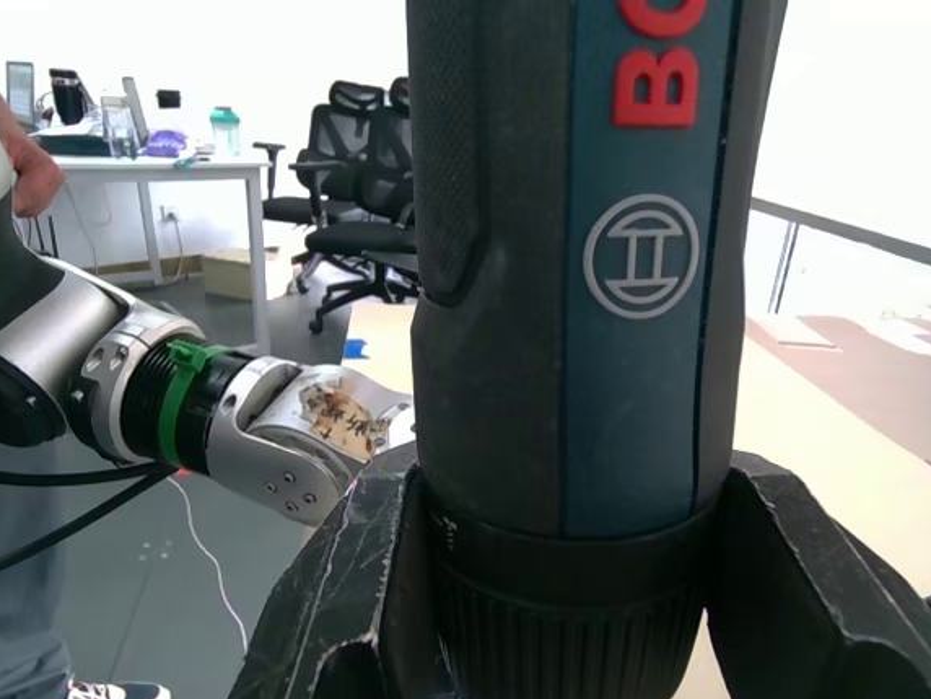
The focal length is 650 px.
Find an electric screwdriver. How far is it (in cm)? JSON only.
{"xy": [588, 129], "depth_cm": 5.6}
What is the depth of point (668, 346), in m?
0.063
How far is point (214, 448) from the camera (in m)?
0.247
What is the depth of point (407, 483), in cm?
7.8
